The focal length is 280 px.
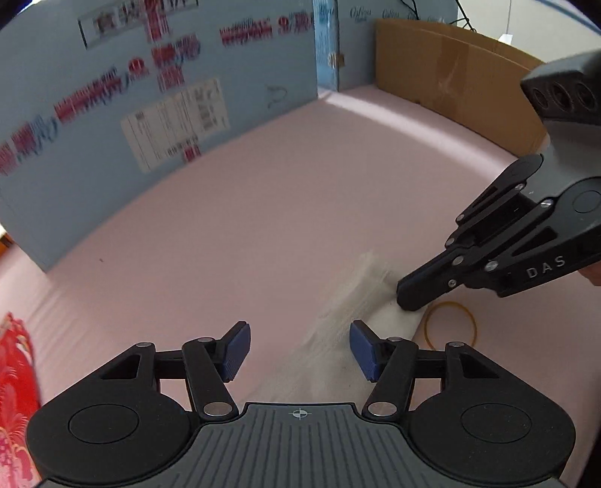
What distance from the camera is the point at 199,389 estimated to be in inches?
2.61

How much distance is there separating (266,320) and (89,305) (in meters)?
0.173

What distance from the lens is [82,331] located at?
0.612 feet

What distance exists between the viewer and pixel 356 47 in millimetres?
375

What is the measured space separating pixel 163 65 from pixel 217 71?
71mm

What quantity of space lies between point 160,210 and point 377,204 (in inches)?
8.68

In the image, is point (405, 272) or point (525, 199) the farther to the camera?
point (405, 272)

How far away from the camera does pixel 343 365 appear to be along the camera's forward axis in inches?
5.70

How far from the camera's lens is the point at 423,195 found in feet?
0.828

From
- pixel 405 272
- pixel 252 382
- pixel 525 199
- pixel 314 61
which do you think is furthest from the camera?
pixel 314 61

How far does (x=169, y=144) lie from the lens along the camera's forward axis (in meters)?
0.284

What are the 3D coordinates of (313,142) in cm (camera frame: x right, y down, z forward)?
(1.5, -14.1, 32.1)

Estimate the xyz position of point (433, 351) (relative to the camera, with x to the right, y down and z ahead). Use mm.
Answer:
(51, 36, 96)

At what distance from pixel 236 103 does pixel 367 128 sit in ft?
0.576

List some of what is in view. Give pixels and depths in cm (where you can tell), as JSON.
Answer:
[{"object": "brown box", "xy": [451, 75], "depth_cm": 30.5}, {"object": "yellow rubber band", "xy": [451, 324]}]

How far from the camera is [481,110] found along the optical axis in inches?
12.04

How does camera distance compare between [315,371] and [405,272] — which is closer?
[315,371]

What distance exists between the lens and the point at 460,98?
1.056 ft
